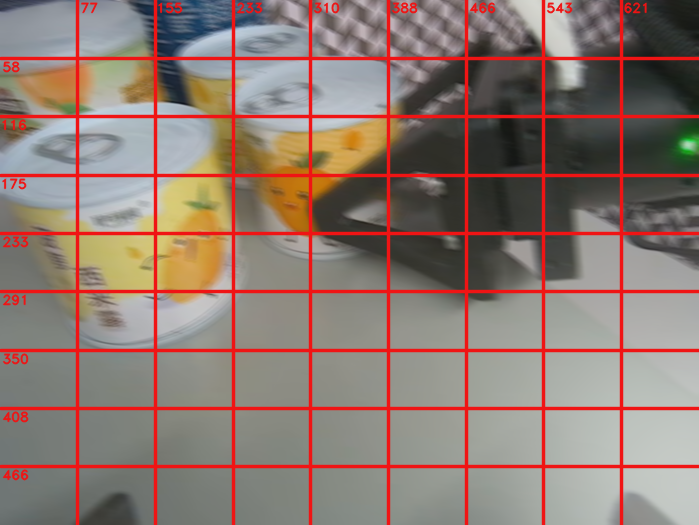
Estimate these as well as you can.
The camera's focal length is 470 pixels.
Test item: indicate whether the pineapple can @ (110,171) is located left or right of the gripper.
left
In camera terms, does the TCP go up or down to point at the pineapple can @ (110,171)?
up
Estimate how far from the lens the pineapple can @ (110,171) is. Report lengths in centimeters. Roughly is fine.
17 cm
